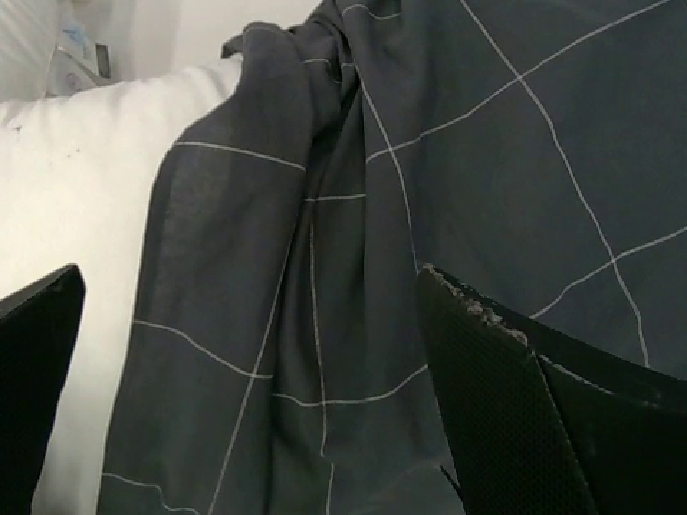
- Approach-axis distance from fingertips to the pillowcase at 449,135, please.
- Roughly 113 mm ahead of the tips.
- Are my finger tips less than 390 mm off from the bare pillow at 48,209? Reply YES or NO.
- YES.
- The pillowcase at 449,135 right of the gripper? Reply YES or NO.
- YES.
